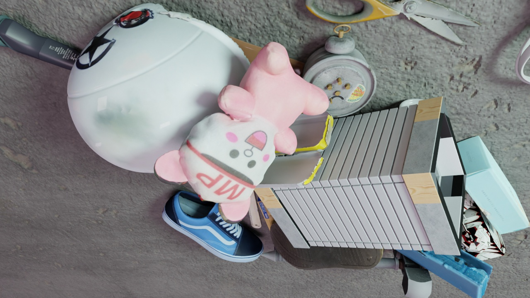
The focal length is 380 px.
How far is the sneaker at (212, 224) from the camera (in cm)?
80.5
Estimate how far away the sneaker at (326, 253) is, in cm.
69.0
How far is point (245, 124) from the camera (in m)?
0.428
